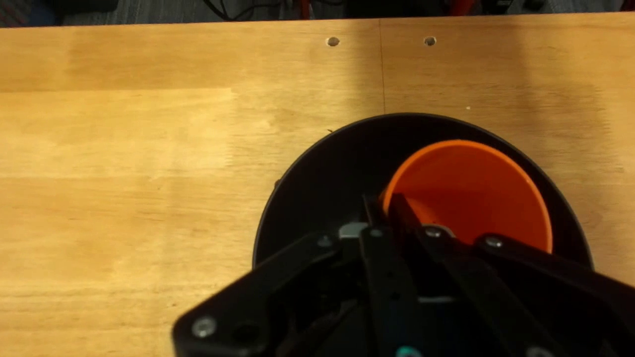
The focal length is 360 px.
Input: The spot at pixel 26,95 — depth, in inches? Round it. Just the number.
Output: 12
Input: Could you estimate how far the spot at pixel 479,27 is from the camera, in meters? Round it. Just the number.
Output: 0.31
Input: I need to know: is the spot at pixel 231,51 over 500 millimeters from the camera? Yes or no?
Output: no
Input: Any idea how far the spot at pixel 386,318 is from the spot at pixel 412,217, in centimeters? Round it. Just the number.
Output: 7
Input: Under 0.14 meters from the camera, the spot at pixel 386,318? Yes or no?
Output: yes
